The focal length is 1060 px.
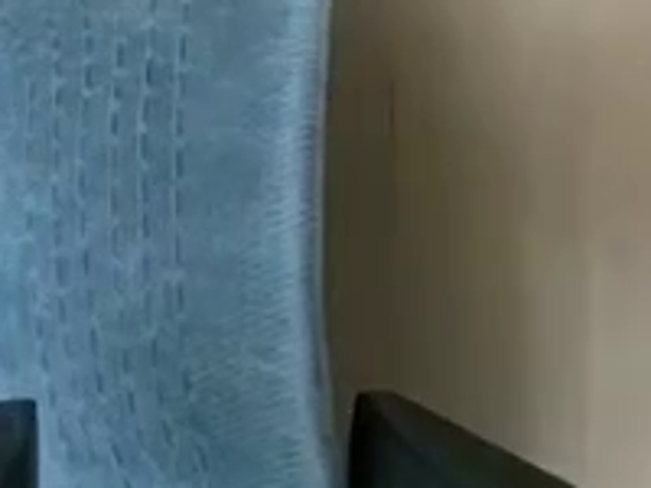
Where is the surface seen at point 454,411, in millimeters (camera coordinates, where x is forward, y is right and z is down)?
(160, 18, 25)

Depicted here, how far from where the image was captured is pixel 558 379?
5.87 inches

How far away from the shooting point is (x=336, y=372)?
0.564 ft

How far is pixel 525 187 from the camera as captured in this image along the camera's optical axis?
5.65 inches

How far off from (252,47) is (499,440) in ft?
0.240

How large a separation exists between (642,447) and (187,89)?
0.246 ft

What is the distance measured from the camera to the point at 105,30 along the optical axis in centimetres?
12.4

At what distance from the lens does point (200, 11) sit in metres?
0.118

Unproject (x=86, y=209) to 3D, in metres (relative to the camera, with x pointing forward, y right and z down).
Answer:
(0.126, -0.029, -0.004)

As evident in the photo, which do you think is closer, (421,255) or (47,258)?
(47,258)

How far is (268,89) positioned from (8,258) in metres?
0.045

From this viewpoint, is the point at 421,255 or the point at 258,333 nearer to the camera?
the point at 258,333

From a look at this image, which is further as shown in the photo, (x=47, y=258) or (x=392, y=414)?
(x=47, y=258)

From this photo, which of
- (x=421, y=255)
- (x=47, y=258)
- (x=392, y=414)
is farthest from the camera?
(x=421, y=255)

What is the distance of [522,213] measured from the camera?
145 mm

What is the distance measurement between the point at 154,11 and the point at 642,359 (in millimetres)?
74

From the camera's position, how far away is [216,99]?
0.116 meters

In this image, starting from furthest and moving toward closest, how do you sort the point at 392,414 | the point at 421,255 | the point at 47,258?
1. the point at 421,255
2. the point at 47,258
3. the point at 392,414

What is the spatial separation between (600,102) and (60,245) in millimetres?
67

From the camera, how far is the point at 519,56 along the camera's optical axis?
0.455 feet

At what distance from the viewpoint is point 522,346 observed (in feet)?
0.495

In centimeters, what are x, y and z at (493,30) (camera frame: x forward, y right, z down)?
(14.0, 2.0, -2.7)

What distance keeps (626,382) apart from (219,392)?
0.055m
